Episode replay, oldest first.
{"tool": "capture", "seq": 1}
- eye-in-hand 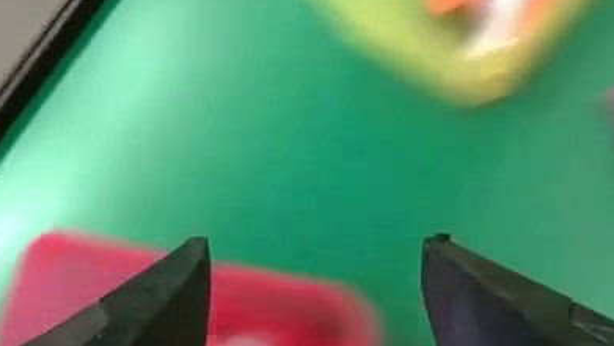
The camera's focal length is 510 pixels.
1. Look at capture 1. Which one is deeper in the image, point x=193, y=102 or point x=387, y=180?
point x=193, y=102
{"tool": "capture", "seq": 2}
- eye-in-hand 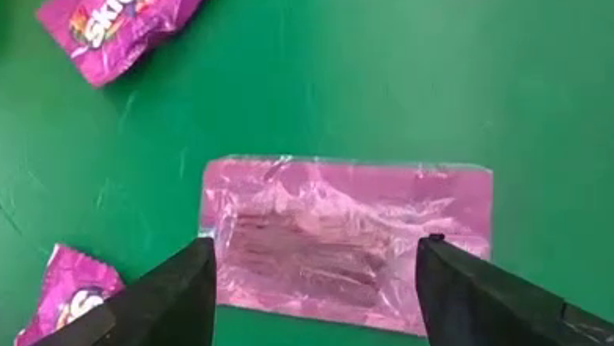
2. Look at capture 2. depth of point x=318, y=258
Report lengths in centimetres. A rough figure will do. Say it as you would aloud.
twenty centimetres
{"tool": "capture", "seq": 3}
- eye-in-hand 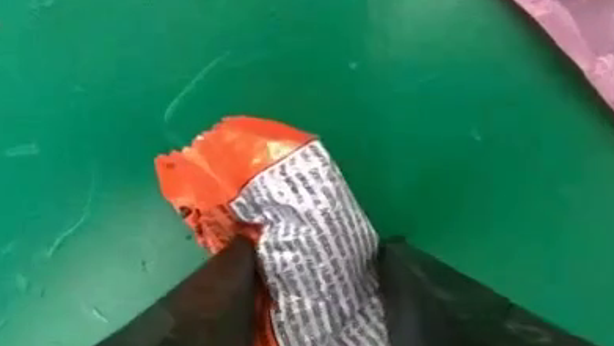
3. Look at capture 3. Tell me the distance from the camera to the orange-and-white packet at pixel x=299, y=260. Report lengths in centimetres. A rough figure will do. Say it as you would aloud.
nine centimetres
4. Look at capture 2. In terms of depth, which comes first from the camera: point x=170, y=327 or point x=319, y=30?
point x=170, y=327
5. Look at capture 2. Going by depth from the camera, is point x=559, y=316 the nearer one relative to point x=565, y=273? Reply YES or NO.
YES
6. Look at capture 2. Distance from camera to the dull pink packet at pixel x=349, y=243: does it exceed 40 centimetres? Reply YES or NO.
NO
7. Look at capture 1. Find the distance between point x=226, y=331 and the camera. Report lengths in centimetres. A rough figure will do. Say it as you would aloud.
twenty-four centimetres
